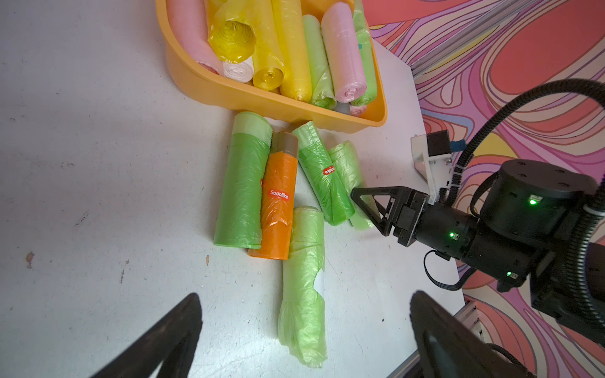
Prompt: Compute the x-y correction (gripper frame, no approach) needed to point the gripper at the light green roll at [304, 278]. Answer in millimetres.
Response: 2 mm to the right / 106 mm down

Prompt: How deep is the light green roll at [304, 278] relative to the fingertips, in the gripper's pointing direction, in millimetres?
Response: 105 mm

